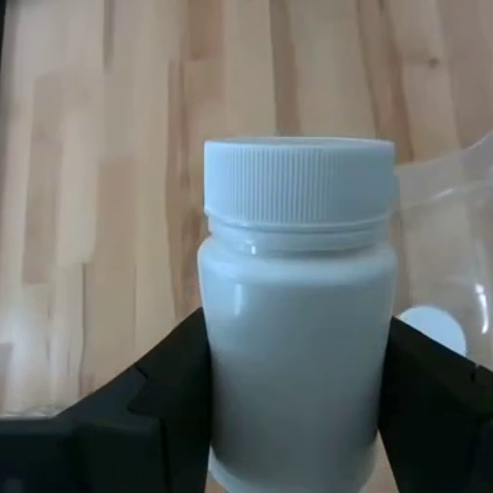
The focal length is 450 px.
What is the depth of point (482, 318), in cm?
28.6
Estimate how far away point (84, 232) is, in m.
0.413
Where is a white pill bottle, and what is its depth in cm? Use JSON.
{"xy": [297, 315], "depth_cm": 7.3}
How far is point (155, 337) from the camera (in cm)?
36.6
